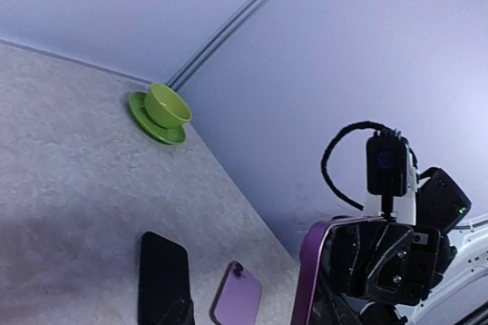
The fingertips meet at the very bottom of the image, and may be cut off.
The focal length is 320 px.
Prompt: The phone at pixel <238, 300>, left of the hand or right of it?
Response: left

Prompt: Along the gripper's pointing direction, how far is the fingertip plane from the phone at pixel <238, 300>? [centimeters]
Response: 23.8

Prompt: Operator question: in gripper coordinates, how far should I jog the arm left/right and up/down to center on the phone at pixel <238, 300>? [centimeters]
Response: left by 2.4, then down by 30.1

